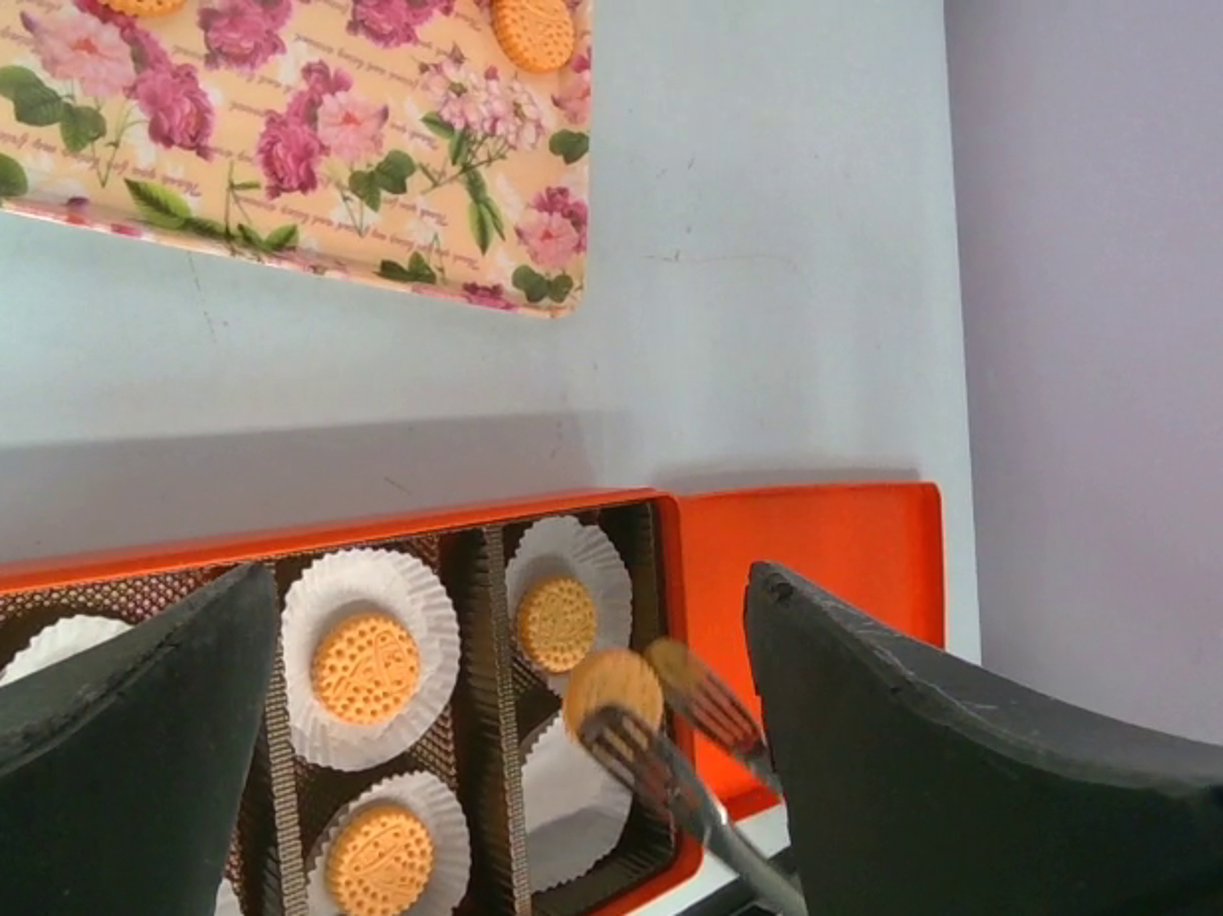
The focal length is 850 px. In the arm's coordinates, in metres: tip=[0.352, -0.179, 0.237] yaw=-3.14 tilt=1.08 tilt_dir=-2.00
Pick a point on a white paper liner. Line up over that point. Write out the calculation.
White paper liner: at (357, 579)
Going straight down, the gripper lands at: (166, 548)
Gap right in the picture ≈ 0.079 m
Gap up in the picture ≈ -0.015 m
Picture right, in the arm's axes = (cos(yaw), sin(yaw)) = (cos(-3.14), sin(-3.14)) = (-1.000, -0.002)
Picture up, in the arm's axes = (-sin(yaw), cos(yaw)) = (0.002, -1.000)
Move = gap right · picture right + gap up · picture up = 0.079 · (-1.000, -0.002) + (-0.015) · (0.002, -1.000) = (-0.079, 0.015) m
New position = tip + move = (0.352, -0.179) + (-0.079, 0.015) = (0.273, -0.164) m
Distance to move = √((-0.079)² + 0.015²) = 0.080 m
Lined up already (within 0.02 m)? 0.080 ≥ 0.02, so no
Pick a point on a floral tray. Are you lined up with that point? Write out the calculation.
Floral tray: at (324, 137)
Going straight down, the gripper lands at: (166, 548)
Gap right in the picture ≈ 0.064 m
Gap up in the picture ≈ 0.176 m
Picture right, in the arm's axes = (cos(yaw), sin(yaw)) = (cos(-3.14), sin(-3.14)) = (-1.000, -0.002)
Picture up, in the arm's axes = (-sin(yaw), cos(yaw)) = (0.002, -1.000)
Move = gap right · picture right + gap up · picture up = 0.064 · (-1.000, -0.002) + 0.176 · (0.002, -1.000) = (-0.064, -0.176) m
New position = tip + move = (0.352, -0.179) + (-0.064, -0.176) = (0.288, -0.355) m
Distance to move = √((-0.064)² + (-0.176)²) = 0.187 m
Lined up (within 0.02 m)? 0.187 ≥ 0.02, so no
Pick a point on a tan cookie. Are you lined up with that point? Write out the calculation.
Tan cookie: at (363, 673)
Going straight down, the gripper lands at: (166, 548)
Gap right in the picture ≈ 0.083 m
Gap up in the picture ≈ -0.056 m
Picture right, in the arm's axes = (cos(yaw), sin(yaw)) = (cos(-3.14), sin(-3.14)) = (-1.000, -0.002)
Picture up, in the arm's axes = (-sin(yaw), cos(yaw)) = (0.002, -1.000)
Move = gap right · picture right + gap up · picture up = 0.083 · (-1.000, -0.002) + (-0.056) · (0.002, -1.000) = (-0.083, 0.056) m
New position = tip + move = (0.352, -0.179) + (-0.083, 0.056) = (0.269, -0.123) m
Distance to move = √((-0.083)² + 0.056²) = 0.100 m
Lined up (within 0.02 m)? 0.100 ≥ 0.02, so no
